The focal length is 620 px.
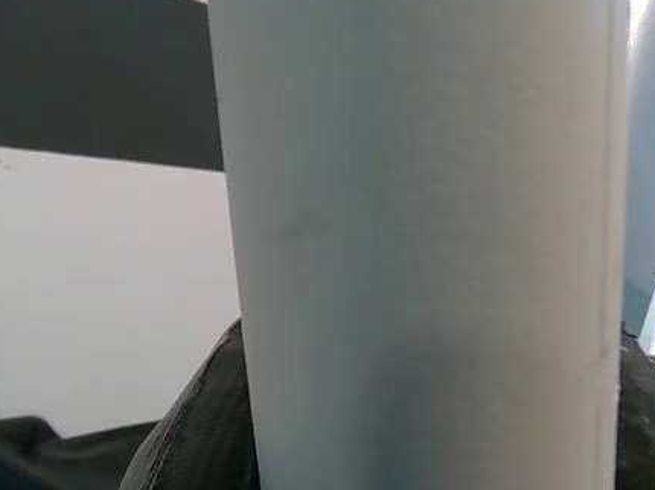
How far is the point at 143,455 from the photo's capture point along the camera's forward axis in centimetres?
6.5

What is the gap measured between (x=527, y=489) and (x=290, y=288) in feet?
0.093

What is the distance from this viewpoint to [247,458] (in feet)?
0.207

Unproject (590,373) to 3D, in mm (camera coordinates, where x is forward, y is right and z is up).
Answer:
(57, 24, -12)

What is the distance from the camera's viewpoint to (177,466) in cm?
6.2

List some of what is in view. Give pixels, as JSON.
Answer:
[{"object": "leg", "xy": [418, 248]}]

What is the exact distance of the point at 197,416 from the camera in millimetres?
67

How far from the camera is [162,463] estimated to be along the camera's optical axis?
63 millimetres

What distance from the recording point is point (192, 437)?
0.212 feet

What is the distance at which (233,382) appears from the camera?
0.230 ft

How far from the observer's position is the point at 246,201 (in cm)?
6.1

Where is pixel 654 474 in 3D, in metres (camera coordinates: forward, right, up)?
(0.059, 0.032, -0.022)
